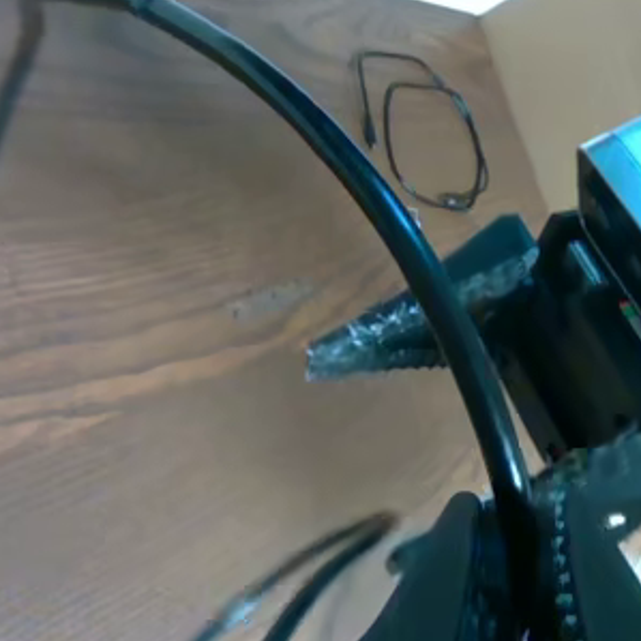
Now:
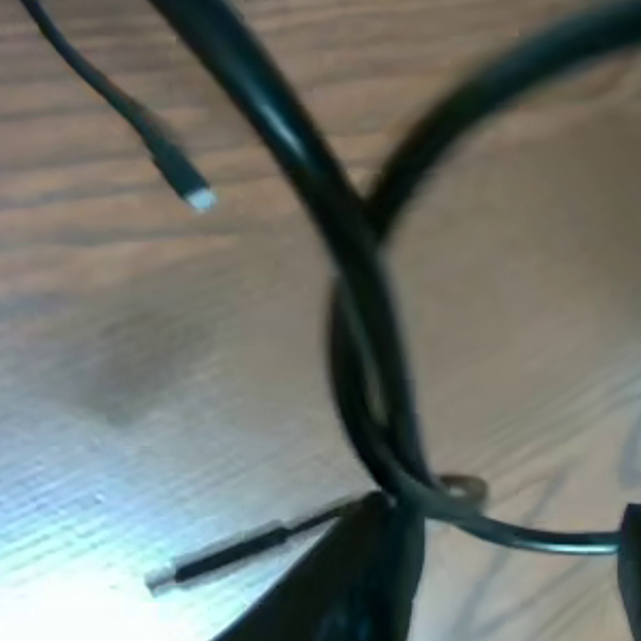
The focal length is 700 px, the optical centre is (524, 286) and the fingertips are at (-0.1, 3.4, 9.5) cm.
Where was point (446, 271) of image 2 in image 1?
[123, 494]
